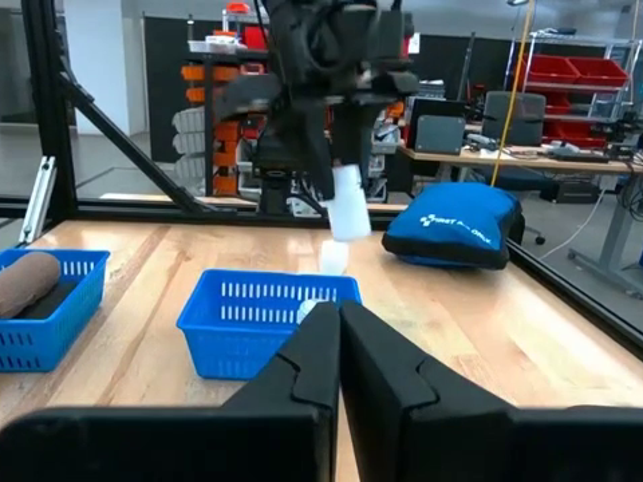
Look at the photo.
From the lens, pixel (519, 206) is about 709 millimetres away.
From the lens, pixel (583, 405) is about 368 millimetres away.
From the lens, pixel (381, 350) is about 78 millimetres away.
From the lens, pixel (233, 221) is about 739 millimetres away.
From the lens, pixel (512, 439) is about 37 millimetres away.
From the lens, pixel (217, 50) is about 2433 millimetres away.
